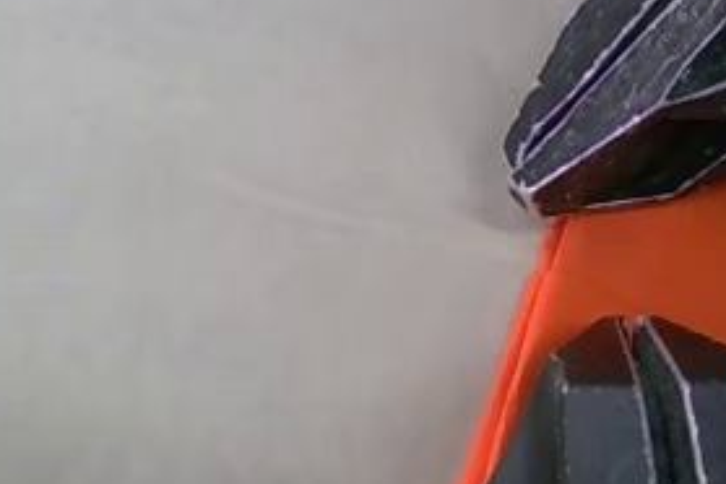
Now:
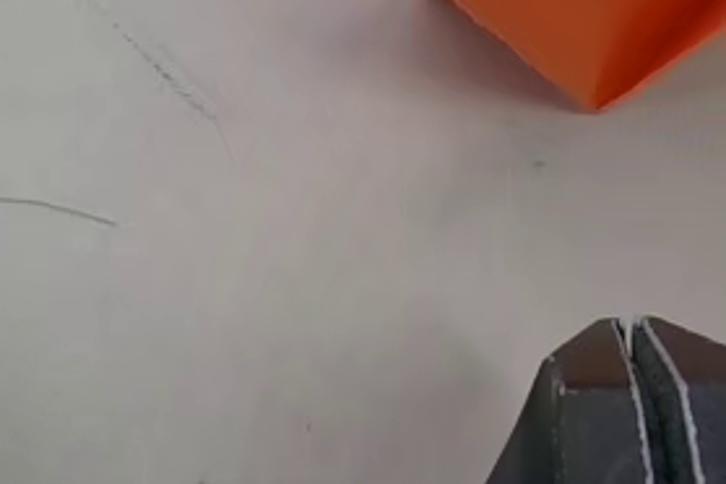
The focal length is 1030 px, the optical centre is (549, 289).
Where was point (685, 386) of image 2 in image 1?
on the gripper
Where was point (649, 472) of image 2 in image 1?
on the gripper
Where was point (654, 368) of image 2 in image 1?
on the gripper
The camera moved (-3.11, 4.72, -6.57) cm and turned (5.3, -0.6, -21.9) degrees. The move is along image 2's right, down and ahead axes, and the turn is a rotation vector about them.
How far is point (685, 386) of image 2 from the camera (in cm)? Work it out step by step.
In image 1: it moves with the camera, so can't triangulate
Depth: about 7.5 cm
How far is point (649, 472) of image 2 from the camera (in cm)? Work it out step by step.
In image 1: it moves with the camera, so can't triangulate
Depth: about 6.9 cm
